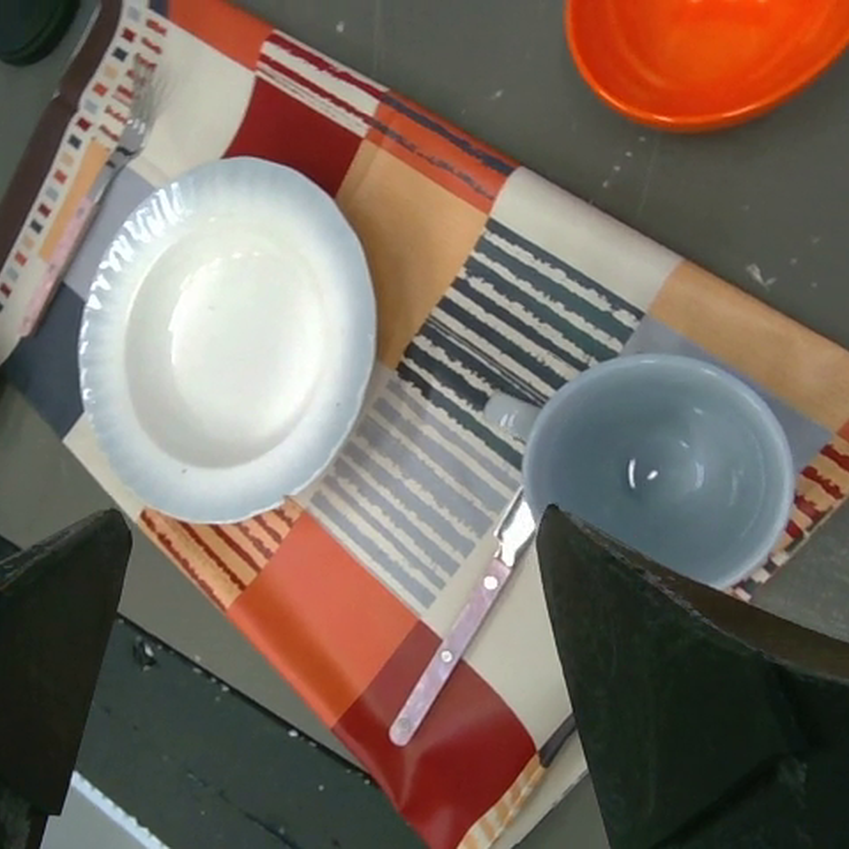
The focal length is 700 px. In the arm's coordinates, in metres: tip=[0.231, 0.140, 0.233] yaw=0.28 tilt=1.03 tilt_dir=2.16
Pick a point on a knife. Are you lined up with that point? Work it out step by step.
Knife: pixel (517, 526)
Where the gripper would land if it went straight down: (538, 502)
Error right in the picture ≈ -0.010 m
Error up in the picture ≈ -0.012 m
Picture right, in the arm's axes = (cos(yaw), sin(yaw)) = (cos(0.28), sin(0.28)) = (0.961, 0.276)
Picture up, in the arm's axes = (-sin(yaw), cos(yaw)) = (-0.276, 0.961)
Move = error right × picture right + error up × picture up = -0.010 × (0.961, 0.276) + (-0.012) × (-0.276, 0.961) = (-0.006, -0.014) m
Target = tip + move = (0.231, 0.140) + (-0.006, -0.014) = (0.225, 0.126) m
Length of the move = √((-0.006)² + (-0.014)²) = 0.015 m
Lined up (within 0.02 m)? 0.015 < 0.02, so yes
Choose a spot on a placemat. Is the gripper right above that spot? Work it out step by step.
Placemat: pixel (510, 287)
Where the gripper would land if it went straight down: (538, 502)
Error right in the picture ≈ -0.010 m
Error up in the picture ≈ 0.109 m
Picture right, in the arm's axes = (cos(yaw), sin(yaw)) = (cos(0.28), sin(0.28)) = (0.961, 0.276)
Picture up, in the arm's axes = (-sin(yaw), cos(yaw)) = (-0.276, 0.961)
Move = error right × picture right + error up × picture up = -0.010 × (0.961, 0.276) + 0.109 × (-0.276, 0.961) = (-0.040, 0.102) m
Target = tip + move = (0.231, 0.140) + (-0.040, 0.102) = (0.191, 0.242) m
Length of the move = √((-0.040)² + 0.102²) = 0.110 m
Lined up (within 0.02 m)? 0.110 ≥ 0.02, so no
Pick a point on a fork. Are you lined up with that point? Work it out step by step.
Fork: pixel (144, 98)
Where the gripper would land if it went straight down: (538, 502)
Error right in the picture ≈ -0.261 m
Error up in the picture ≈ 0.274 m
Picture right, in the arm's axes = (cos(yaw), sin(yaw)) = (cos(0.28), sin(0.28)) = (0.961, 0.276)
Picture up, in the arm's axes = (-sin(yaw), cos(yaw)) = (-0.276, 0.961)
Move = error right × picture right + error up × picture up = -0.261 × (0.961, 0.276) + 0.274 × (-0.276, 0.961) = (-0.326, 0.191) m
Target = tip + move = (0.231, 0.140) + (-0.326, 0.191) = (-0.095, 0.331) m
Length of the move = √((-0.326)² + 0.191²) = 0.378 m
Lined up (within 0.02 m)? 0.378 ≥ 0.02, so no
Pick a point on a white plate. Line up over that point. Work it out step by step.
White plate: pixel (230, 317)
Where the gripper would land if it went straight down: (538, 502)
Error right in the picture ≈ -0.181 m
Error up in the picture ≈ 0.110 m
Picture right, in the arm's axes = (cos(yaw), sin(yaw)) = (cos(0.28), sin(0.28)) = (0.961, 0.276)
Picture up, in the arm's axes = (-sin(yaw), cos(yaw)) = (-0.276, 0.961)
Move = error right × picture right + error up × picture up = -0.181 × (0.961, 0.276) + 0.110 × (-0.276, 0.961) = (-0.204, 0.056) m
Target = tip + move = (0.231, 0.140) + (-0.204, 0.056) = (0.027, 0.196) m
Length of the move = √((-0.204)² + 0.056²) = 0.212 m
Lined up before moving (within 0.02 m)? 0.212 ≥ 0.02, so no
